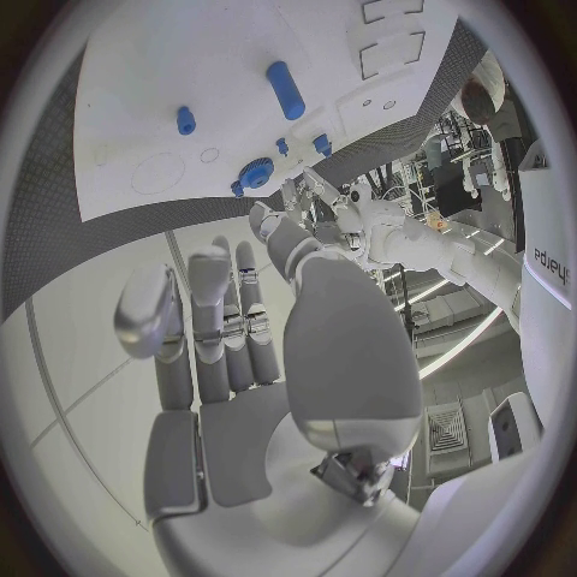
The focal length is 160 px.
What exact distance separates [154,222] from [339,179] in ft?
1.923

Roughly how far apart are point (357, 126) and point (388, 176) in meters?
0.583

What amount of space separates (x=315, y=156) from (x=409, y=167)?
3.947m

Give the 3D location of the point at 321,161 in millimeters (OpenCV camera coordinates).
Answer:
(90, -237, 330)

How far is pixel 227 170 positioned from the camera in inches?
8.12

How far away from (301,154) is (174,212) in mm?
237

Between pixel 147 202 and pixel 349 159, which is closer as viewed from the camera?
pixel 147 202

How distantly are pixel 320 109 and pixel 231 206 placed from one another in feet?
0.899

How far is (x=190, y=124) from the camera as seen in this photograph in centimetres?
8.0

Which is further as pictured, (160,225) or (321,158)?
(321,158)

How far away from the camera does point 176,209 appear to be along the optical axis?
227 millimetres

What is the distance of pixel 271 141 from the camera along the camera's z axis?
186 millimetres

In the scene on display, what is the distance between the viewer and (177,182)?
165mm

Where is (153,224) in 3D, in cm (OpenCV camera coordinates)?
(-22.4, -8.8, 21.8)

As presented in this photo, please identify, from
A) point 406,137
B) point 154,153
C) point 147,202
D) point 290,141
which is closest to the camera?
point 154,153

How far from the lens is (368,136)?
0.850 feet

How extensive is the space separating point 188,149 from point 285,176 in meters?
0.237

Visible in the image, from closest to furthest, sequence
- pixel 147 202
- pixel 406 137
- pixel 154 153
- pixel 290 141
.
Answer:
pixel 154 153 < pixel 147 202 < pixel 290 141 < pixel 406 137

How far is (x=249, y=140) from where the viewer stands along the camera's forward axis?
0.542 ft

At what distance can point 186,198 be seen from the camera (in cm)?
21.7

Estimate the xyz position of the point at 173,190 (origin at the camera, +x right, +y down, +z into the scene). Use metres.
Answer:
(-0.149, -0.106, 0.176)

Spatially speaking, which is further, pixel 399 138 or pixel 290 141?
pixel 399 138

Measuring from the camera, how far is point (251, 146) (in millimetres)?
178
